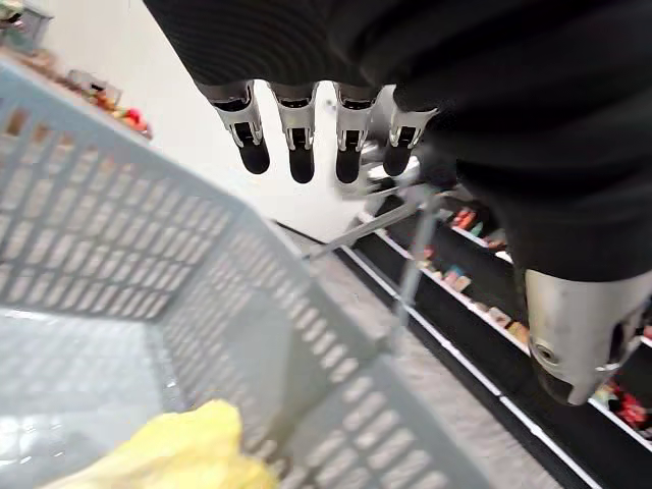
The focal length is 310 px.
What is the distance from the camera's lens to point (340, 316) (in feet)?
0.733

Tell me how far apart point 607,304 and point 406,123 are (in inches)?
4.73

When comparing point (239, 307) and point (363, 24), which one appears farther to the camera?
point (239, 307)

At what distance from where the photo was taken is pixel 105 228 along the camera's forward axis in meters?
0.260

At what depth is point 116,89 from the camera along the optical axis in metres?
1.729

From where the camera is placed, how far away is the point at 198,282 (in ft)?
1.047

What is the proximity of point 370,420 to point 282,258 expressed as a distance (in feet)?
0.469

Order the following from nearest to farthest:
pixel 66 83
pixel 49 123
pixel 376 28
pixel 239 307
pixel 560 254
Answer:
pixel 376 28 < pixel 560 254 < pixel 49 123 < pixel 239 307 < pixel 66 83

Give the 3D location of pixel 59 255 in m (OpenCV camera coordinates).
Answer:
(-0.223, 0.001, 0.251)

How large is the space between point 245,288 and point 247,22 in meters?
0.238

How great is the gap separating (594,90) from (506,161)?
2.5cm

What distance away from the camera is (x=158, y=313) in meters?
0.324

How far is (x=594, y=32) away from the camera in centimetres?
5.6

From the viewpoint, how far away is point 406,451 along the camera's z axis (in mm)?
172

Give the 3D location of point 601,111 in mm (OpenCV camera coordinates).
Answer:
(58, -31, 66)

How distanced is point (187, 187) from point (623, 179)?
0.288 m

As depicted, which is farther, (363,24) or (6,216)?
(6,216)

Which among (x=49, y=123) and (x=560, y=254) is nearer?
(x=560, y=254)

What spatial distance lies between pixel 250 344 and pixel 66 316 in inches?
6.74

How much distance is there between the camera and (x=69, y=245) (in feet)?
0.825

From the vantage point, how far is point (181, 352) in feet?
0.987

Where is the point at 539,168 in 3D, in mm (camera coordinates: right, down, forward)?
(58, -24, 87)

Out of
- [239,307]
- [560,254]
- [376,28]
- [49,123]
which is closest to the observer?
[376,28]
